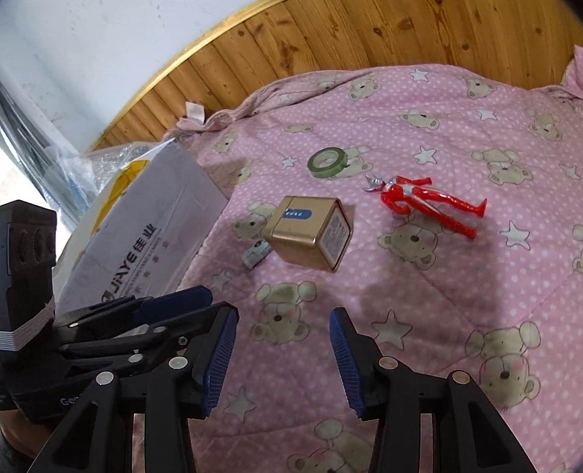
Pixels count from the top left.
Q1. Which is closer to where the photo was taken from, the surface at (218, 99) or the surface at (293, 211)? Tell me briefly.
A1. The surface at (293, 211) is in front.

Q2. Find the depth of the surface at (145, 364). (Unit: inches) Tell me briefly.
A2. Maybe 3.4 in.

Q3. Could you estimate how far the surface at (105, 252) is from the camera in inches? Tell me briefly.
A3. It's 8.3 in away.

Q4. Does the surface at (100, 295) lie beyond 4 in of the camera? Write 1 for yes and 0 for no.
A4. 1

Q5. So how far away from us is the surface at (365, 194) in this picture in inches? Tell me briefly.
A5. Close to 9.6 in.

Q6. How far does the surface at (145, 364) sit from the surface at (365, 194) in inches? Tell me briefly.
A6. ~9.0 in

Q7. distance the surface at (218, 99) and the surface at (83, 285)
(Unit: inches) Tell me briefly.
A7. Straight line: 20.2 in.

